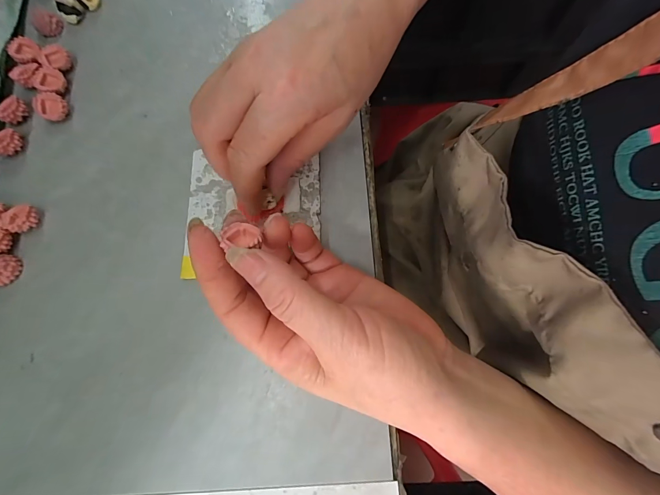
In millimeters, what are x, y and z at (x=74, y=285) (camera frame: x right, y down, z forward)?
(-165, 25, 208)

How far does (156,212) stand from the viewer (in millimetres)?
224

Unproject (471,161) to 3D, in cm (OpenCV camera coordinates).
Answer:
(9.5, -5.8, 21.6)

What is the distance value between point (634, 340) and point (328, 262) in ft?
0.48

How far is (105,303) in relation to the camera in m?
0.21

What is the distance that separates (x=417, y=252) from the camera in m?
0.30

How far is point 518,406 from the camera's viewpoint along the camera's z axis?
0.18 m

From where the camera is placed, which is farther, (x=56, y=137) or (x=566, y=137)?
(x=56, y=137)

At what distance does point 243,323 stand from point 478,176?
17.6cm

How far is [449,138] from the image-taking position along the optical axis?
349 mm

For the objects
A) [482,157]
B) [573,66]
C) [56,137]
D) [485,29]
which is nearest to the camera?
[573,66]

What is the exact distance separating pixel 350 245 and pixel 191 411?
139 mm

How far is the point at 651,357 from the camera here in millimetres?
134

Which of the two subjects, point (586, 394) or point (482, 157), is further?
point (482, 157)

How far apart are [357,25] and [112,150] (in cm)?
19.2

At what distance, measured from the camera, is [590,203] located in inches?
6.85

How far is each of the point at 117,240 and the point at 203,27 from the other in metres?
0.18

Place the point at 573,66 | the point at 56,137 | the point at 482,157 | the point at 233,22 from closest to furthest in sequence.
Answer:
1. the point at 573,66
2. the point at 482,157
3. the point at 56,137
4. the point at 233,22

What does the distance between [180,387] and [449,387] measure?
15.3 centimetres

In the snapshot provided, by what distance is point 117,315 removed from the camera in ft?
0.67

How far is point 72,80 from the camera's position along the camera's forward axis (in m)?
0.25

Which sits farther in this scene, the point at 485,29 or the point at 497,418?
the point at 485,29

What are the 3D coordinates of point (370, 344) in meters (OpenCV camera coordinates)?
(0.017, 0.041, 0.137)
